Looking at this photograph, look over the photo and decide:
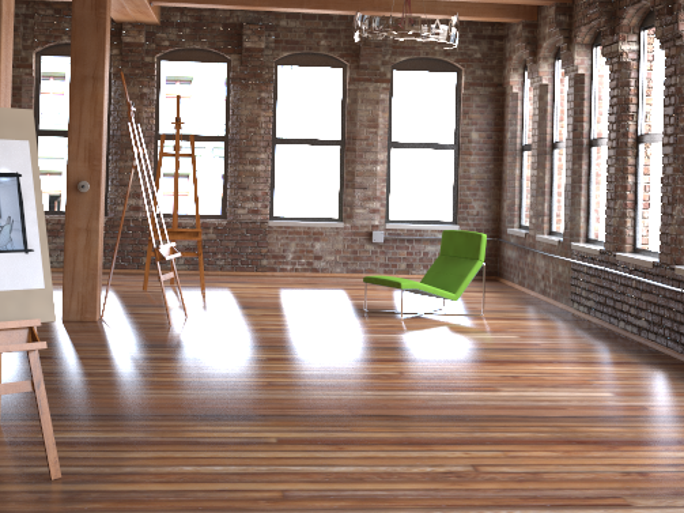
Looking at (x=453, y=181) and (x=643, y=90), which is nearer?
(x=643, y=90)

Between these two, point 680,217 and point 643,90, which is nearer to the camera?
point 680,217

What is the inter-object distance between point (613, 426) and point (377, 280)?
16.3ft

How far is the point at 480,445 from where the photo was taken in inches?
236

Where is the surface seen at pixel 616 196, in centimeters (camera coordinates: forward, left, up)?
(1067, -246, 53)

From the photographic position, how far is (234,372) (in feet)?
26.3

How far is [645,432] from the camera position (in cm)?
640

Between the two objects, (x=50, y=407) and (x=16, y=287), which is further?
(x=50, y=407)

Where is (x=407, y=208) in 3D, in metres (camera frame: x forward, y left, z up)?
(15.57, -0.85, 0.62)

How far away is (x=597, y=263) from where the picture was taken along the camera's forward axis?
11.2 m

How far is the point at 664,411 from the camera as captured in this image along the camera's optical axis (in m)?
6.97

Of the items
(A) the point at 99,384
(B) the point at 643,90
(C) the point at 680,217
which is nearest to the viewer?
(A) the point at 99,384

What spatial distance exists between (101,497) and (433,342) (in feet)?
16.3

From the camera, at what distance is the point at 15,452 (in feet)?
18.6

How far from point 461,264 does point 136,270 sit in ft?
17.1

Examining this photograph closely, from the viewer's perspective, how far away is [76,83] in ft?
33.6

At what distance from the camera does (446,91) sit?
50.9 ft

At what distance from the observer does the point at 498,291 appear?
13924 mm

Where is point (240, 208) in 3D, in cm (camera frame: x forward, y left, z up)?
(1523, 128, 61)

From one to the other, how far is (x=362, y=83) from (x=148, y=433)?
970 centimetres

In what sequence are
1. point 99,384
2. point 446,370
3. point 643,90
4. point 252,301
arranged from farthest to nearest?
1. point 252,301
2. point 643,90
3. point 446,370
4. point 99,384

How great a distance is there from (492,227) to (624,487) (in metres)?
10.4

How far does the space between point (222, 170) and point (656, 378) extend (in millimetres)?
8328
